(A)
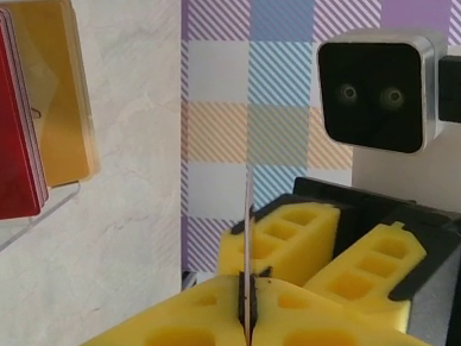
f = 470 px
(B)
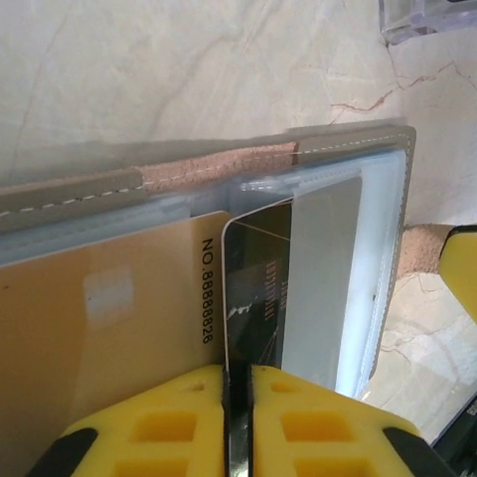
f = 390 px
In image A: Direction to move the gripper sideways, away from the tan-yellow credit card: right.
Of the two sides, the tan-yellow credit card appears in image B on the left.
